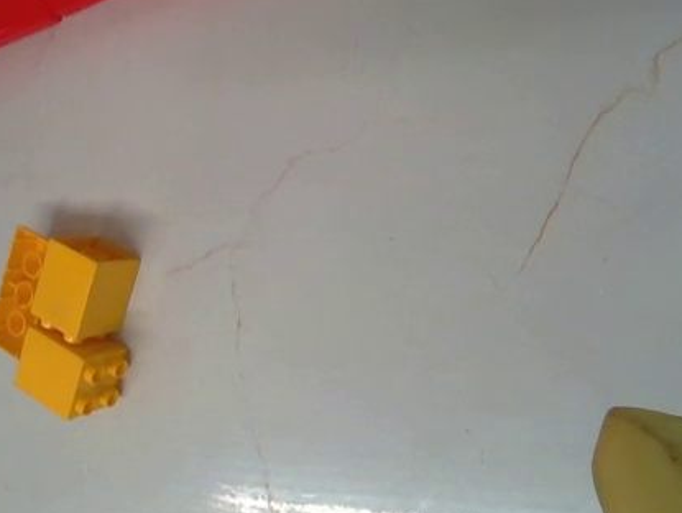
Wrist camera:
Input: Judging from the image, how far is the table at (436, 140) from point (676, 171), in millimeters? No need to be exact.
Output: Somewhere around 82 mm.
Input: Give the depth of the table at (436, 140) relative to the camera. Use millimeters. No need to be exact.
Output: The camera is 255 mm from the table at (436, 140).
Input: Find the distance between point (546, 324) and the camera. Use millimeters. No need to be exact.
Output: 244 mm or so.
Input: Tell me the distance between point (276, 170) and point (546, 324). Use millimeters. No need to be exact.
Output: ~124 mm
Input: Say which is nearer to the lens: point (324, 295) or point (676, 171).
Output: Pretty sure it's point (676, 171).
